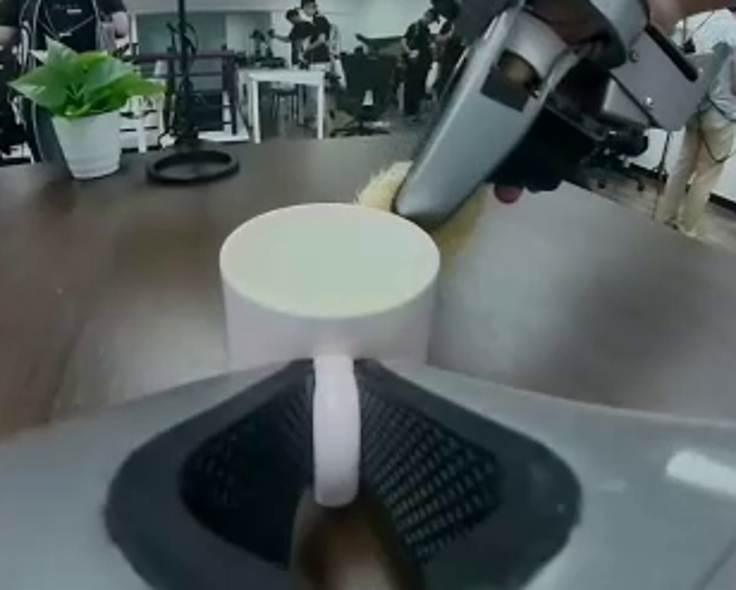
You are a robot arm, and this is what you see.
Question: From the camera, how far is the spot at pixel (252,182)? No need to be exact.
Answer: 0.44 m

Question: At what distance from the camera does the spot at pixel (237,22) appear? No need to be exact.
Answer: 3.11 m

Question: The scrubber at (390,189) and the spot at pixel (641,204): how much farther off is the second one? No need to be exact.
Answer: 2.32 m

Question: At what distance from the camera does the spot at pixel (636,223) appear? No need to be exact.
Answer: 0.39 m

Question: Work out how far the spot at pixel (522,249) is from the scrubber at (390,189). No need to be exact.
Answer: 0.22 m

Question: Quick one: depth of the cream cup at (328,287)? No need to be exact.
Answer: 0.12 m

